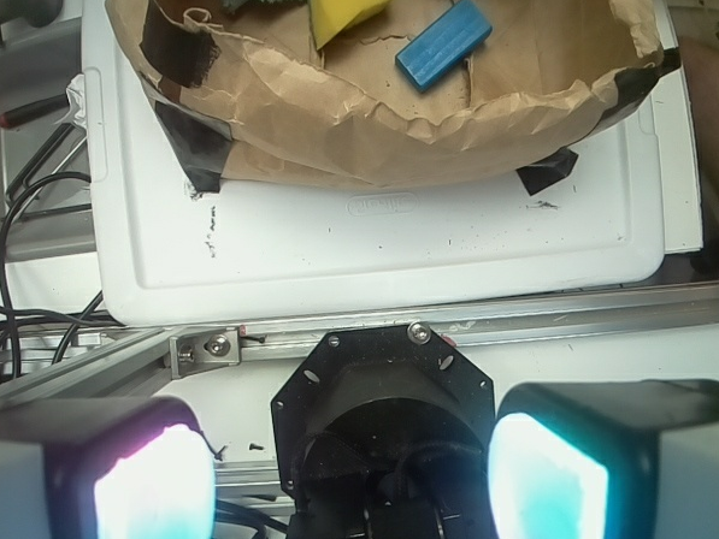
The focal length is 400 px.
The white tray at (392, 246) has a depth from the camera of twenty-seven centimetres.
The distance from the camera to the spot at pixel (51, 331) is twenty-six centimetres.
The camera's distance to the spot at pixel (10, 125) comes out to twenty-seven centimetres.
